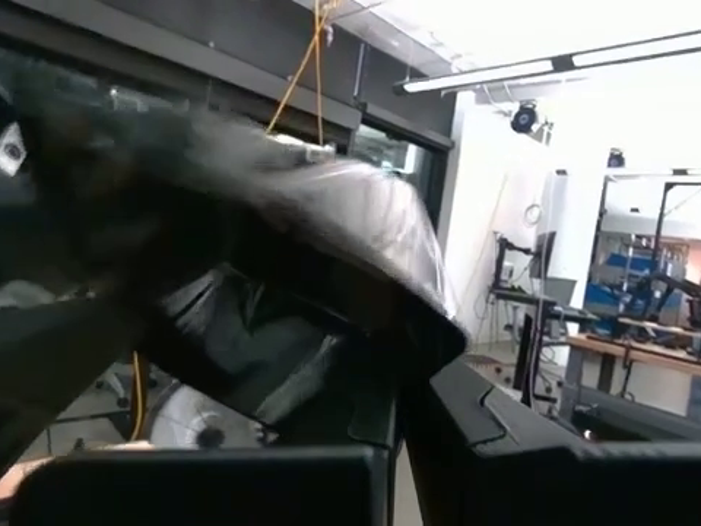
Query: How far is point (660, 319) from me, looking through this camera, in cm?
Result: It's about 303.2 centimeters away.
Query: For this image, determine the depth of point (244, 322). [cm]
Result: That's 10.8 centimeters.
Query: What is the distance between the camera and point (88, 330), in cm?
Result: Approximately 9.8 centimeters.
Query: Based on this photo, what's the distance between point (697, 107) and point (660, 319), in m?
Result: Around 2.252 meters, point to point.
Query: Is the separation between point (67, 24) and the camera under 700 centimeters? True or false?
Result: true
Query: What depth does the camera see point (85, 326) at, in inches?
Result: It's about 3.8 inches away.
